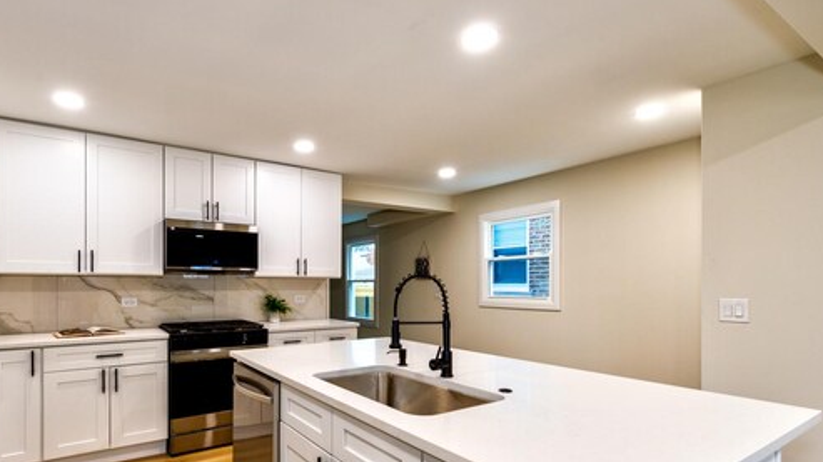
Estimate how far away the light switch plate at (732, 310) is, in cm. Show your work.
Edges: (717, 310), (749, 310)
Physical span ≈ 16.7 cm
Span in the image = 749 − 717 = 32 px
Focal length ≈ 450 px
Depth = focal length × physical span / span in the image = 450 × 16.7 / 32 = 234.8 cm
